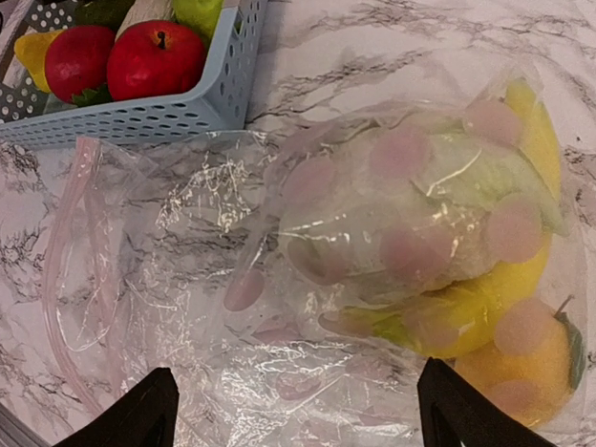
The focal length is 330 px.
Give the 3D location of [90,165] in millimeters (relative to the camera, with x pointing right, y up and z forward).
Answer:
(-126, 35, 171)

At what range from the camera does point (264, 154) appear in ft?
0.763

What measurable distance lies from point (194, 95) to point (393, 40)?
17.1 centimetres

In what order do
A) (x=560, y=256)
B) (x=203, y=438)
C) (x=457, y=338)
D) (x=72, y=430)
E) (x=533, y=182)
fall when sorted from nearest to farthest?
(x=533, y=182), (x=457, y=338), (x=560, y=256), (x=203, y=438), (x=72, y=430)

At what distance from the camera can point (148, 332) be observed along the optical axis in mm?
227

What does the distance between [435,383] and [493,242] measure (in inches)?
2.18

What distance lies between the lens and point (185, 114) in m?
0.186

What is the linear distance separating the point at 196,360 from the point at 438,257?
0.606 feet

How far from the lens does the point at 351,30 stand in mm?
238

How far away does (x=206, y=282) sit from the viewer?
0.739 feet

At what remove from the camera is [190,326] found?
0.730 ft

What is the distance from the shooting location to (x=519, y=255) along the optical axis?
0.103 m

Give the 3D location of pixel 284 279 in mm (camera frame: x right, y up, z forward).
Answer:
(-9, -37, 216)

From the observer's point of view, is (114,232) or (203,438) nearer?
(203,438)

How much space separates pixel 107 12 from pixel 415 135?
1.033 ft

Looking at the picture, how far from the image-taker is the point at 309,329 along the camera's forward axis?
0.682 feet

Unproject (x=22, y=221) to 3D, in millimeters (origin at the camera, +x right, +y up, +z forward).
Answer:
(-304, 1, 275)

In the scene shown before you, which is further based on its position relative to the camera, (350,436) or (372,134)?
(350,436)

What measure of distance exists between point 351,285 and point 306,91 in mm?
162

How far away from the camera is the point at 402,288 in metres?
0.121

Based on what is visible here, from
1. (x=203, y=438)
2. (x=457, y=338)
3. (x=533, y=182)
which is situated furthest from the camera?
(x=203, y=438)

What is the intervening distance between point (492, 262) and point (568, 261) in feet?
0.479

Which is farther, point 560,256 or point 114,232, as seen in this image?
point 114,232
